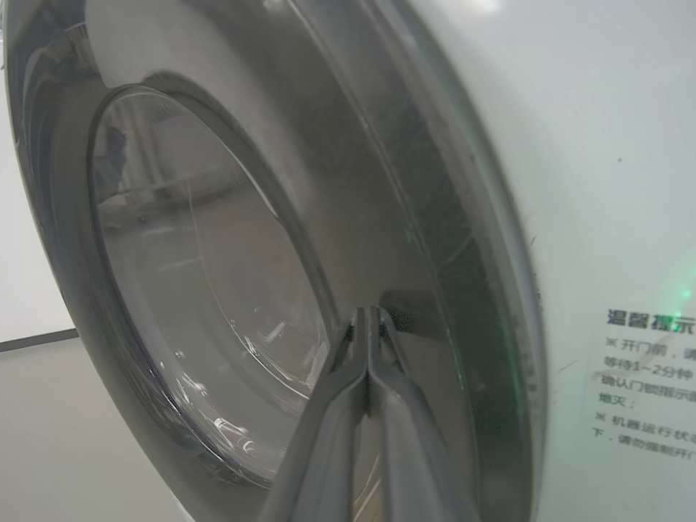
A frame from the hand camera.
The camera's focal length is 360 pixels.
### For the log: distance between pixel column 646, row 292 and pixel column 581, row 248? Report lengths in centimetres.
Around 1.7 centimetres

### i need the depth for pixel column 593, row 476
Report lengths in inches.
Around 3.9 inches

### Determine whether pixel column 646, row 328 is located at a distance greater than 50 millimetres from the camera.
Yes

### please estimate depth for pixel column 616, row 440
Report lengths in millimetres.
Around 91 millimetres

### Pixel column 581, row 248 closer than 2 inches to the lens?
No

